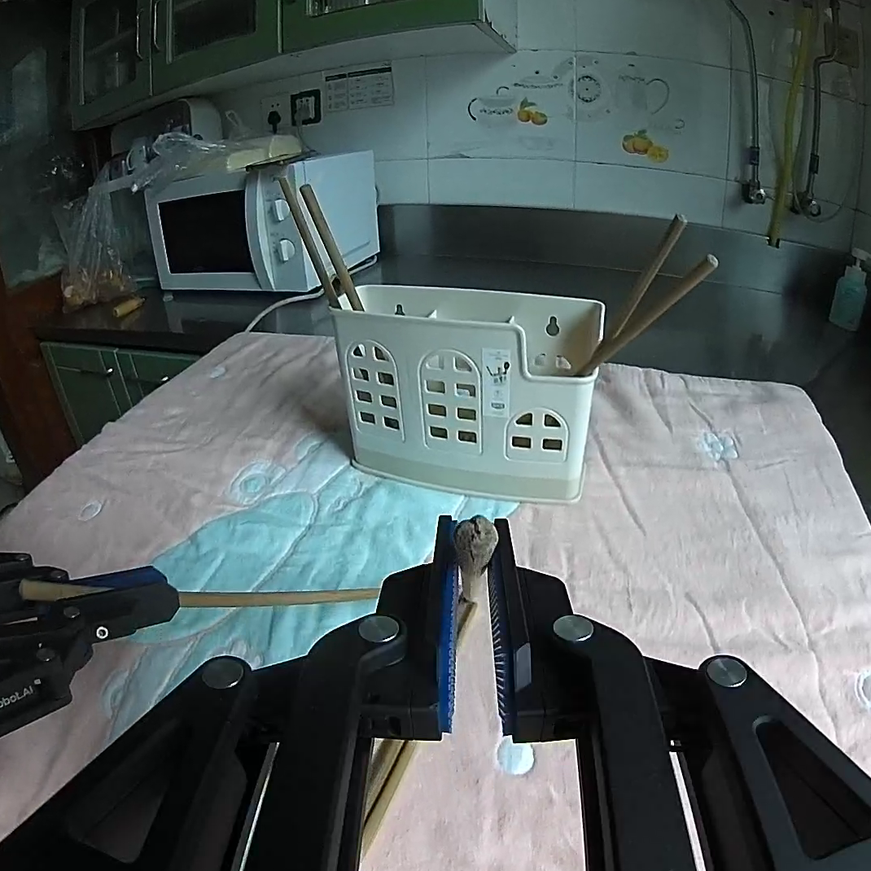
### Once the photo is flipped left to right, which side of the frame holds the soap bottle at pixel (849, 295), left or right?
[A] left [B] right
A

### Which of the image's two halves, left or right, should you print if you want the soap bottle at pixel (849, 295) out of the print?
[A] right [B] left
B

